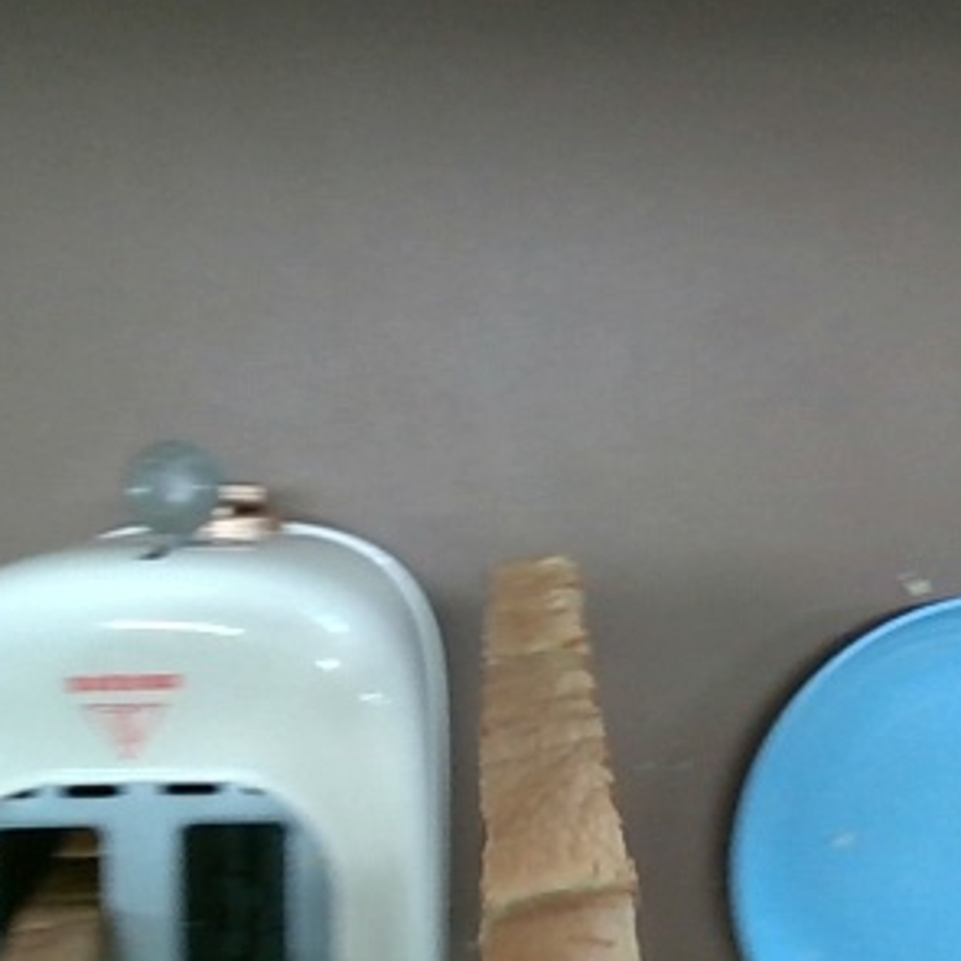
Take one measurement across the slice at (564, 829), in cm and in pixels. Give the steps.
Actual size ~ 1.7 cm
Edge pixels: (483, 829), (620, 829)
Size in pixels = 620 - 483 = 137 px
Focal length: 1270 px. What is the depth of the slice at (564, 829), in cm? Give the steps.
Distance from the camera = focal length * actual size / size in pixels = 1270 * 1.7 / 137 = 15.8 cm
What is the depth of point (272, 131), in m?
0.433
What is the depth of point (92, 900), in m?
0.294
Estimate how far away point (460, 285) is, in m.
0.448
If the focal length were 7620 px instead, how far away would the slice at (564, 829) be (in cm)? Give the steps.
Distance from the camera = focal length * actual size / size in pixels = 7620 * 1.7 / 137 = 94.6 cm
